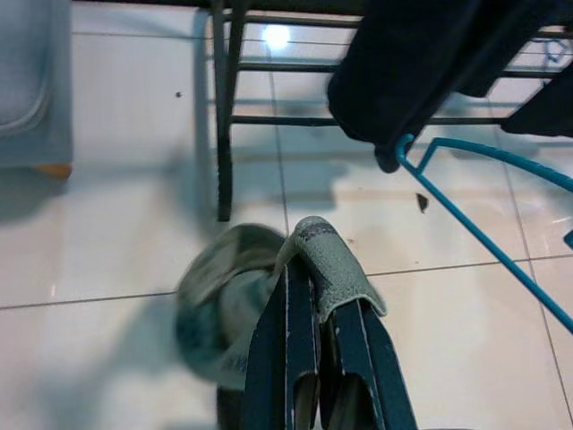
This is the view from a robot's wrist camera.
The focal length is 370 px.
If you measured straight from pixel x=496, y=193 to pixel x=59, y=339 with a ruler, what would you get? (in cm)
94.4 cm
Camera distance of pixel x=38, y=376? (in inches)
22.2 in
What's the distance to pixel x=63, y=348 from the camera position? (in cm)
58.1 cm
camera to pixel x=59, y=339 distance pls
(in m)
0.584 m
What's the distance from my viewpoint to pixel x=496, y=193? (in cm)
85.1 cm
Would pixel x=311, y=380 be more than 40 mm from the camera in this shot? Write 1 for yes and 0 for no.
1
